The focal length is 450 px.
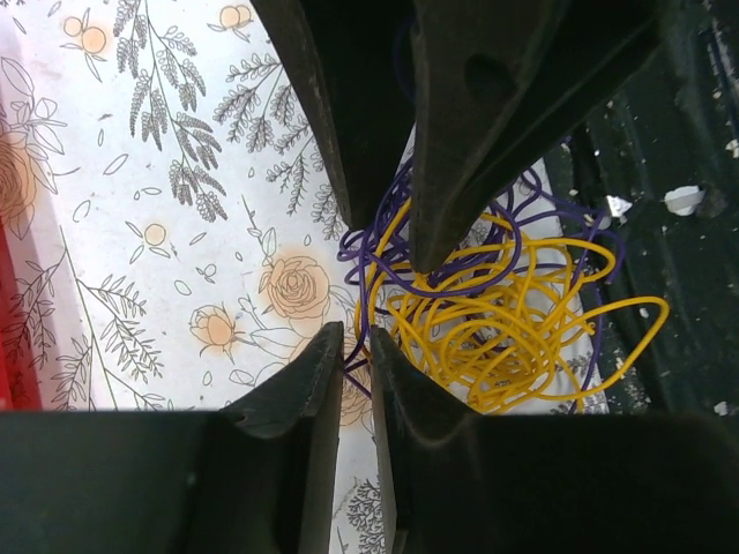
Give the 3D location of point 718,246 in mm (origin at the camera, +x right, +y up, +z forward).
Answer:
(154, 15, 192)

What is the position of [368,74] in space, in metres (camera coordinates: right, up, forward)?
(0.002, 0.048, 0.106)

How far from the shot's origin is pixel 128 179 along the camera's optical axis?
192mm

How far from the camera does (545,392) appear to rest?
18.9cm

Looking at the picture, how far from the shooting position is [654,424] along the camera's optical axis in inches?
1.34

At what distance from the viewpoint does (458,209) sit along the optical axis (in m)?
0.11

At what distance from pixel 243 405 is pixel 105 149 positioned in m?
0.16

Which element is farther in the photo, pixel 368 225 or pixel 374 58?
pixel 368 225

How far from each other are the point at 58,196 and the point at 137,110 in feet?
0.17

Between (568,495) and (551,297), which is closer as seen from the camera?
(568,495)

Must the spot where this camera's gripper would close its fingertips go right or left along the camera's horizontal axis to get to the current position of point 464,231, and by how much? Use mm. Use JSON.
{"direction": "right", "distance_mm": 30}

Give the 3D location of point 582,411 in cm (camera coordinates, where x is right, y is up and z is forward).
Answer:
(9.3, -5.5, 18.8)

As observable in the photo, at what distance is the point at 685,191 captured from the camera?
193mm

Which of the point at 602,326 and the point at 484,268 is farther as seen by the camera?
the point at 602,326

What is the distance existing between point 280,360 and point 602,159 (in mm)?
163

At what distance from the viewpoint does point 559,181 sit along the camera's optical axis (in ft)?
0.64

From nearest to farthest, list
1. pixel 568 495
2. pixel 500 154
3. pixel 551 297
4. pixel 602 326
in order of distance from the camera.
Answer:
pixel 568 495 < pixel 500 154 < pixel 551 297 < pixel 602 326

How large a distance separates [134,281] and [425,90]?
0.16 meters

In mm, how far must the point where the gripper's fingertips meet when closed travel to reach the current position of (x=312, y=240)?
58

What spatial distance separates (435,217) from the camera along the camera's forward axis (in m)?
0.11

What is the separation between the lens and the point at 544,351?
6.32 inches

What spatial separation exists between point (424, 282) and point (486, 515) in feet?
0.43

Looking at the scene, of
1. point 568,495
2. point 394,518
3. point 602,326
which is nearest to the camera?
point 568,495

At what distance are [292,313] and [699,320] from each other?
0.571ft

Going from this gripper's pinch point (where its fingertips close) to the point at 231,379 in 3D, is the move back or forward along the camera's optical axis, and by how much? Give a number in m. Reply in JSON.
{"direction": "forward", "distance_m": 0.041}

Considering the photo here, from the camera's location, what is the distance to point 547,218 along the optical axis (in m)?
0.19

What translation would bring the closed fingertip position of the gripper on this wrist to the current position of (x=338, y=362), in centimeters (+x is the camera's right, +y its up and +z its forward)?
(-0.5, -0.5, -2.2)
